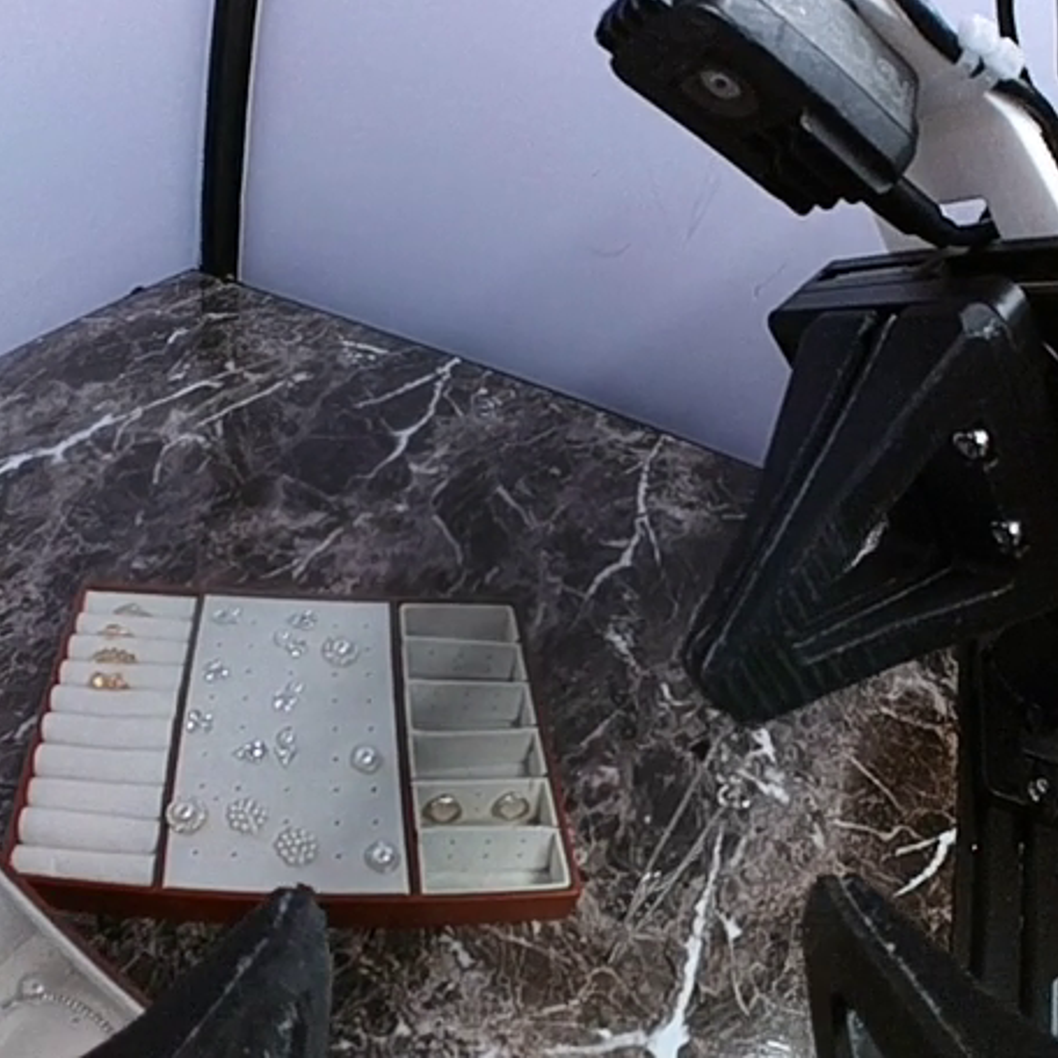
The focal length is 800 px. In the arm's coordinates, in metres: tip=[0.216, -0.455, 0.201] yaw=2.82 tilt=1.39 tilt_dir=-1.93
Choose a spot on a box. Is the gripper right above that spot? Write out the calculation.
Box: pixel (237, 745)
Spot straight below the gripper: below the image
Error right in the image ≈ -0.097 m
Error up in the image ≈ 0.135 m
Image right, in the arm's axes = (cos(yaw), sin(yaw)) = (cos(2.82), sin(2.82)) = (-0.949, 0.316)
Image up, in the arm's axes = (-sin(yaw), cos(yaw)) = (-0.316, -0.949)
Move = error right × image right + error up × image up = -0.097 × (-0.949, 0.316) + 0.135 × (-0.316, -0.949) = (0.049, -0.159) m
New position = tip + move = (0.216, -0.455) + (0.049, -0.159) = (0.265, -0.614) m
Length of the move = √(0.049² + (-0.159)²) = 0.166 m
Lined up (within 0.02 m)? 0.166 ≥ 0.02, so no
